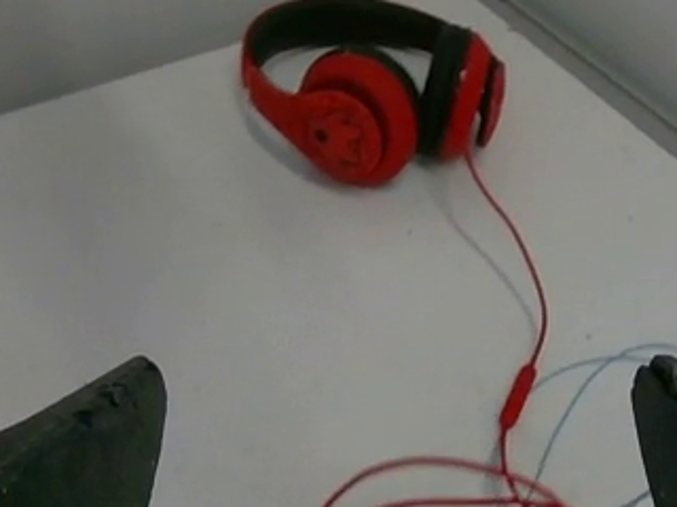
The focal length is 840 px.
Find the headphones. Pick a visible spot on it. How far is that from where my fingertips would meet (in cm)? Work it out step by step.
Where the fingertips would meet: at (399, 381), depth ≈ 14.9 cm
Headphones: at (360, 117), depth ≈ 49.9 cm
Ahead = object depth - fingertip depth = 49.9 - 14.9 = 35.0 cm
Right of the fingertips ≈ -2.8 cm
Down from the fingertips ≈ -10.3 cm
Straight-line distance = √(ahead² + right² + down²) = √(35.0² + (-2.8)² + (-10.3)²) = 36.6 cm
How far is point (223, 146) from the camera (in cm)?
57.6
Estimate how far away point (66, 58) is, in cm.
69.7
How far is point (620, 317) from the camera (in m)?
0.495
